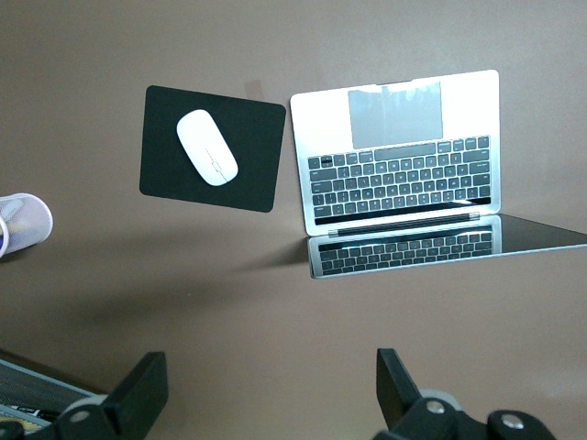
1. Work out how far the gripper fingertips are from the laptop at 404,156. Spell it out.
forty-three centimetres
